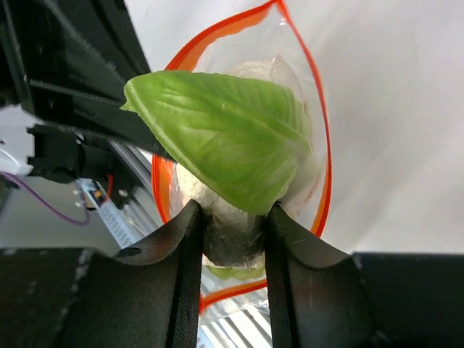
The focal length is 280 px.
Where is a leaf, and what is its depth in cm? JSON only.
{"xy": [235, 130], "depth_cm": 11.0}
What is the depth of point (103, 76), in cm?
14.3
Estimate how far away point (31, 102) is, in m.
0.15
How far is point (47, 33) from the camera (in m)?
0.13
